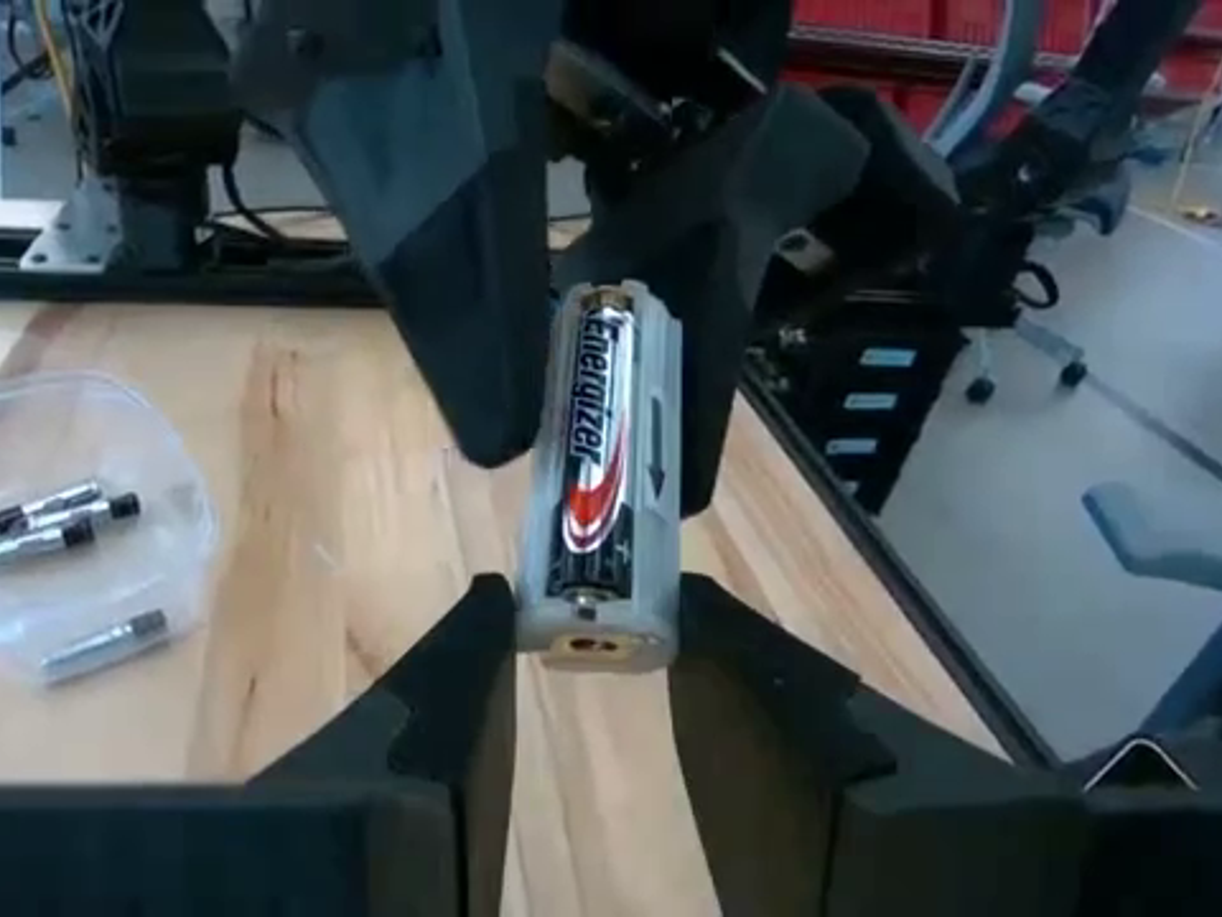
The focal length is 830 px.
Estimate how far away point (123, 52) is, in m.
0.441
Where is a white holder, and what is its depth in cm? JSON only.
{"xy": [591, 620], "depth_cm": 9.7}
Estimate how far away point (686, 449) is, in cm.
12.7
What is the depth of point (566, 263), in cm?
17.3
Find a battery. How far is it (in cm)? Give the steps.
Position in the image: (604, 447)
Edge pixels: (594, 671), (606, 286)
Size in the image = √((606 - 594)² + (671 - 286)²) = 385 px
Physical size ≈ 5.5 cm
Distance from the camera = focal length × physical size / size in the image = 830 × 5.5 / 385 = 11.9 cm
